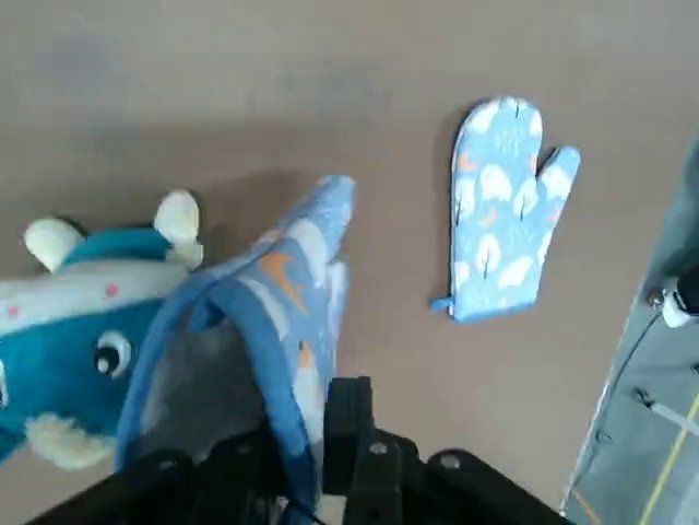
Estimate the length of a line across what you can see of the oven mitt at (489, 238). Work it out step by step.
True span ≈ 25.6 cm
Edge pixels: (463, 321), (532, 106)
Apparent span = √((532 - 463)² + (321 - 106)²) = 226 px
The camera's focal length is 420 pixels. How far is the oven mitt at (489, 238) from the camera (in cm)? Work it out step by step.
Depth = focal length × true span / apparent span = 420 × 25.6 / 226 = 47.6 cm
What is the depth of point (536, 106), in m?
0.46
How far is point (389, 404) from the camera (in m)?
0.57
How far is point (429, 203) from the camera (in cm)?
46.8
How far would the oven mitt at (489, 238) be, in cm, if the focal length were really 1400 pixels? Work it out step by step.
Depth = focal length × true span / apparent span = 1400 × 25.6 / 226 = 158.6 cm
